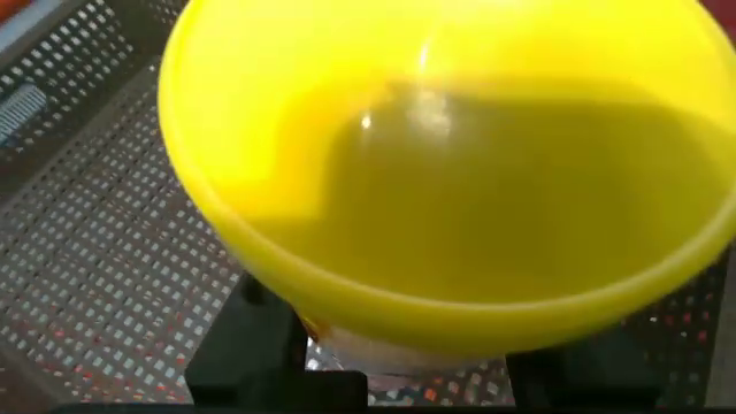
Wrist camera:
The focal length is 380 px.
[request] distance camera the spot at pixel x=20, y=324
[reply] 0.281m
[request] Depth of the spot at pixel x=32, y=68 from the viewer?
[reply] 0.300m
[request] Checking: how far is the spot at pixel x=2, y=208 from my camera right now?
[reply] 0.316m
